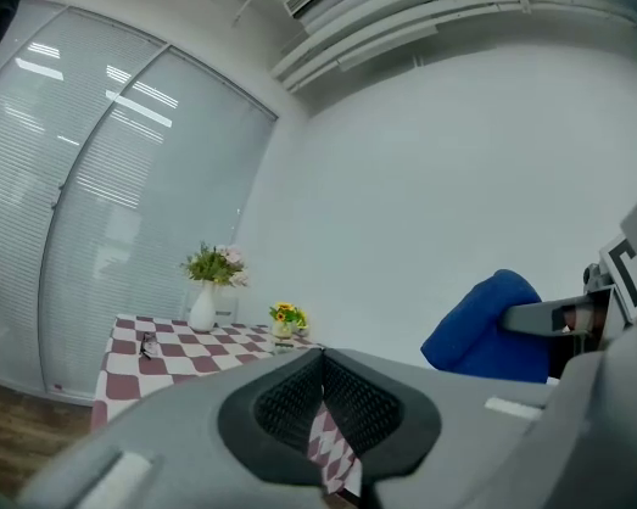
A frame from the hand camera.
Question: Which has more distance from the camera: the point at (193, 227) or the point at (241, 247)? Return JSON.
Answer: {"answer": "point at (241, 247)"}

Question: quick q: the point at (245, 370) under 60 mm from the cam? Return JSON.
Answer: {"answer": false}

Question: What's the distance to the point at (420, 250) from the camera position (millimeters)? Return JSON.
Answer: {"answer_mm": 667}

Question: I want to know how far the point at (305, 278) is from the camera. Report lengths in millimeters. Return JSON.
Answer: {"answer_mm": 1028}

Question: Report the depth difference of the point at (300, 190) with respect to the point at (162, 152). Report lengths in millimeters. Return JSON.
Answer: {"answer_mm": 484}

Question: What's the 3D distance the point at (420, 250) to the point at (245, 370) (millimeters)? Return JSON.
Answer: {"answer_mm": 740}

